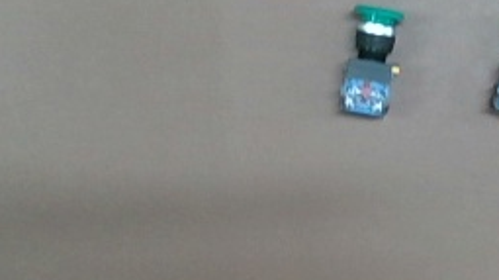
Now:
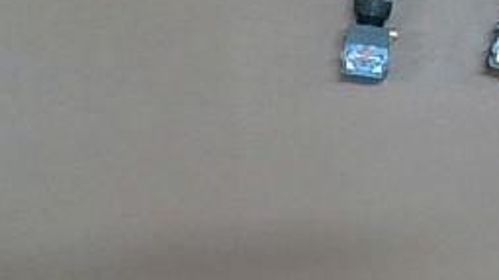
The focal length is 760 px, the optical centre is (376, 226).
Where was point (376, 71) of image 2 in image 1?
[376, 108]
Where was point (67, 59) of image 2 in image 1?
[56, 82]
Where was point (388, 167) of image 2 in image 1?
[385, 205]
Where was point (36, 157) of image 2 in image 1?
[21, 181]
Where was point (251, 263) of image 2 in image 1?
out of view
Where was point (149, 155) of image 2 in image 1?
[139, 184]
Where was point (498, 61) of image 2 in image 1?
out of view
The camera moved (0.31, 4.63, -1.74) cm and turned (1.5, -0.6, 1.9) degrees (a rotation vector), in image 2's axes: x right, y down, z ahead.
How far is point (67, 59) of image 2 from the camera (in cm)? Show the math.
In image 1: (56, 82)
Lens distortion: small
With the camera's turn undone = (56, 82) rotated by (-1.5, 0.6, -1.9) degrees = (62, 114)
Disparity in y = 114 - 59 = 55 px
Pixels from centre = 114 - 226 = -112 px
Depth = (focal length * move down - pixels from centre * move ahead) / disparity = (760 * 4.63 - (-112) * (-1.74)) / 55 = (3518.8 - 194.88) / 55 = 3323.92 / 55 = 60.4 cm
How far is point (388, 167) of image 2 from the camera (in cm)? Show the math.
In image 1: (385, 205)
Lens distortion: small
With the camera's turn undone = (385, 205) rotated by (-1.5, 0.6, -1.9) degrees = (393, 224)
Disparity in y = 224 - 167 = 57 px
Pixels from centre = 224 - 226 = -2 px
Depth = (focal length * move down - pixels from centre * move ahead) / disparity = (760 * 4.63 - (-2) * (-1.74)) / 57 = (3518.8 - 3.48) / 57 = 3515.32 / 57 = 61.7 cm
